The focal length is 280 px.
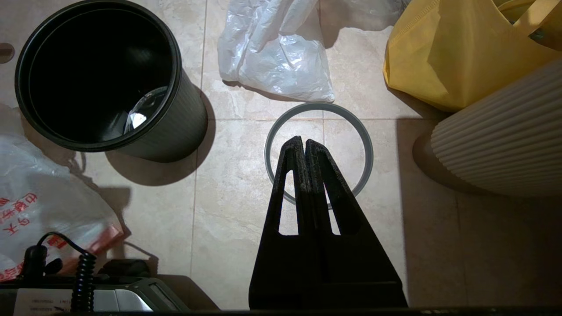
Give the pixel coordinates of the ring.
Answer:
(319,106)

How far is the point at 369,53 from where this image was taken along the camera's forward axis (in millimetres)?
707

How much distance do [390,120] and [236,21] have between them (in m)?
0.41

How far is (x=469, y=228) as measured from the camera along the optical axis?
2.108 ft

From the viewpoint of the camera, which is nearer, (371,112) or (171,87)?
(171,87)

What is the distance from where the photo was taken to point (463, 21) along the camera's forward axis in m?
0.46

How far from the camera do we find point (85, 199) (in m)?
0.64

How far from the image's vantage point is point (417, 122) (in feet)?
2.23

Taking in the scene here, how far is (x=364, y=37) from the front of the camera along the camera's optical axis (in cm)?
71.4

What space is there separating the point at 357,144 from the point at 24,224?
741 millimetres

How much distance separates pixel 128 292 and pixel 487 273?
722 millimetres

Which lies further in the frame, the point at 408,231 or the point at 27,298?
the point at 408,231

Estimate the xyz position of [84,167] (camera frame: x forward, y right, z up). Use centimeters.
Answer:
(67.7, -47.1, -1.7)

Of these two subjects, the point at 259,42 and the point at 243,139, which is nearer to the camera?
the point at 259,42

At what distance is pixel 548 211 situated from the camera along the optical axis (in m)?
0.65

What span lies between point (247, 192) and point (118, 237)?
314mm

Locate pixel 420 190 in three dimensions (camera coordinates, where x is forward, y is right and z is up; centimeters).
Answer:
(65.4, 32.9, -7.0)

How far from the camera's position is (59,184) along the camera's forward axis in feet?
2.03
